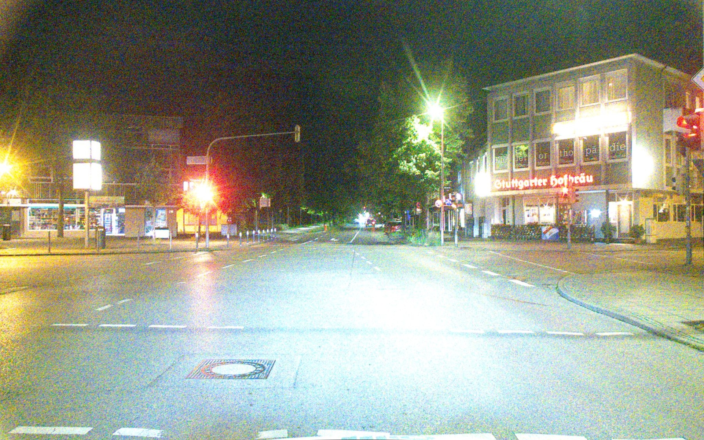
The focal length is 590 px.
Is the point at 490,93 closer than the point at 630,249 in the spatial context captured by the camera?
No

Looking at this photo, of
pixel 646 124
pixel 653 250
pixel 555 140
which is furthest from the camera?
pixel 555 140

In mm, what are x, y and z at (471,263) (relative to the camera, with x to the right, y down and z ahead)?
(4226, 1676, 21954)

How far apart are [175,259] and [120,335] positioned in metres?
17.0

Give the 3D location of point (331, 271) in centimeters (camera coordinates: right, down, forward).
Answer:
(-80, 157, 1770)

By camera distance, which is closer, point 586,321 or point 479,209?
point 586,321

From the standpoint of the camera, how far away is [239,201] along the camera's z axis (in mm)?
58826

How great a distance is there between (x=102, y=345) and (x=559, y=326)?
633 centimetres

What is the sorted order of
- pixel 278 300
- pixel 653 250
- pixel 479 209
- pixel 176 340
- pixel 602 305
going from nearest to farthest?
pixel 176 340 → pixel 602 305 → pixel 278 300 → pixel 653 250 → pixel 479 209

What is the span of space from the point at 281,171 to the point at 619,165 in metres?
36.1

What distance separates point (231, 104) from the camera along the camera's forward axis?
60800mm

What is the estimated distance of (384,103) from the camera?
135ft

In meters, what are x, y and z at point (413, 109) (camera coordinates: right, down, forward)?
(3.95, -7.23, 41.82)

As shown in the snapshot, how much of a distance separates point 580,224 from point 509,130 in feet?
25.7

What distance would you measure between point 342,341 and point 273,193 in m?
53.0

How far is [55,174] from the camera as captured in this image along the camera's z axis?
49.5 metres

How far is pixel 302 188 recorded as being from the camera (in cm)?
7065

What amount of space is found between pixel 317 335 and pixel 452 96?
1323 inches

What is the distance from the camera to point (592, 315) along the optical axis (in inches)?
387

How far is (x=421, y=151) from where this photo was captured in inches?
1555

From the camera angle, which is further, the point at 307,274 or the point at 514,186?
the point at 514,186

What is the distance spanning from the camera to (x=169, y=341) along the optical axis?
292 inches

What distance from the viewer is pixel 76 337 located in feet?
24.9
